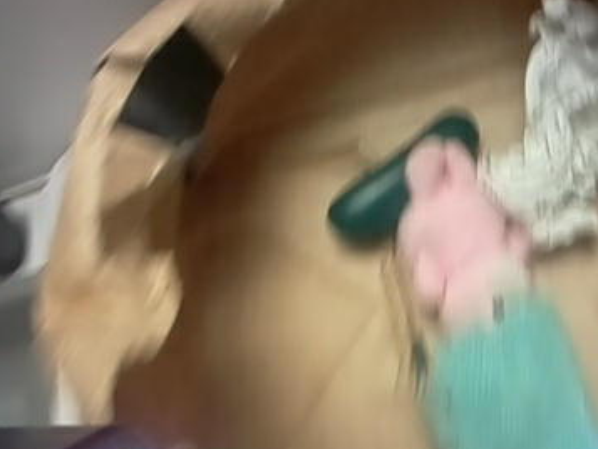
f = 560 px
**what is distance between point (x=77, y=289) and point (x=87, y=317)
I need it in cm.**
0.8 cm

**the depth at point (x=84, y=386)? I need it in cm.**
14.0 cm

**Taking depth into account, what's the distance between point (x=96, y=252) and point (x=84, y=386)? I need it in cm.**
3.4 cm

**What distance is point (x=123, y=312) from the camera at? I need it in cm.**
14.4 cm

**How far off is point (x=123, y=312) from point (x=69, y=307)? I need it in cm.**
1.6 cm

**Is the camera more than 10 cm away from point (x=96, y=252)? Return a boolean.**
true

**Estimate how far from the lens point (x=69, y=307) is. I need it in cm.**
14.9 cm

